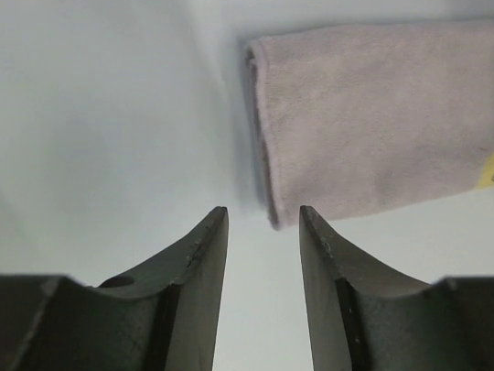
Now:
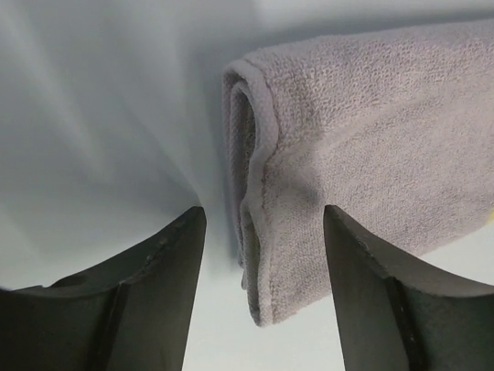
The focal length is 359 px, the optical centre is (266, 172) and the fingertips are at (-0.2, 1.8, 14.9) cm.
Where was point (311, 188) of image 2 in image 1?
[305, 129]
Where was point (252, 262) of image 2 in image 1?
[268, 182]
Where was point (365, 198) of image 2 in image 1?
[350, 142]
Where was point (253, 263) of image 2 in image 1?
[268, 182]
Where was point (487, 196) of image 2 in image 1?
[470, 156]
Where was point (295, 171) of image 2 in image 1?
[292, 118]
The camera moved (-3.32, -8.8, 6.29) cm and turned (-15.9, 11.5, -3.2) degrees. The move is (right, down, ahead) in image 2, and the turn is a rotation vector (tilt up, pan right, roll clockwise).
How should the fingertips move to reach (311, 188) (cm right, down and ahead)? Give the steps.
Match in image 1: (305, 129)
Lens distortion: small
With the camera's turn undone = (305, 129) rotated by (15.9, -11.5, 3.2) degrees = (238, 22)
Disparity in y = 22 − 188 = -166 px
Pixels from centre = 22 − 172 = -150 px
Depth = (focal length × move down − pixels from centre × move ahead) ÷ disparity = (359 × (-8.8) − (-150) × 6.29) ÷ (-166) = (-3159.2 − (-943.5)) ÷ (-166) = -2215.7 ÷ (-166) = 13.3 cm
Right of the camera = (x − centre x) × depth ÷ focal length = (311 − 266) × 13.3 ÷ 359 = 1.7 cm
Down from the camera = (y − centre y) × depth ÷ focal length = (188 − 172) × 13.3 ÷ 359 = 0.6 cm
From the fingertips = (right, down, depth) − fingertips = (1.7, 0.6, 13.3) − (-0.2, 1.8, 14.9) = (1.9, -1.2, -1.6) cm
Between the fingers? no
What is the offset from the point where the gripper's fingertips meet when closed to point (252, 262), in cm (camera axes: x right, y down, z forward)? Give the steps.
Match in image 1: (268, 182)
Lens distortion: small
With the camera's turn undone = (268, 182) rotated by (15.9, -11.5, 3.2) degrees = (196, 77)
Disparity in y = 77 − 262 = -185 px
Pixels from centre = 77 − 172 = -95 px
Depth = (focal length × move down − pixels from centre × move ahead) ÷ disparity = (359 × (-8.8) − (-95) × 6.29) ÷ (-185) = (-3159.2 − (-597.55)) ÷ (-185) = -2561.65 ÷ (-185) = 13.8 cm
Right of the camera = (x − centre x) × depth ÷ focal length = (252 − 266) × 13.8 ÷ 359 = -0.5 cm
Down from the camera = (y − centre y) × depth ÷ focal length = (262 − 172) × 13.8 ÷ 359 = 3.5 cm
From the fingertips = (right, down, depth) − fingertips = (-0.5, 3.5, 13.8) − (-0.2, 1.8, 14.9) = (-0.3, 1.7, -1.1) cm
Between the fingers? yes
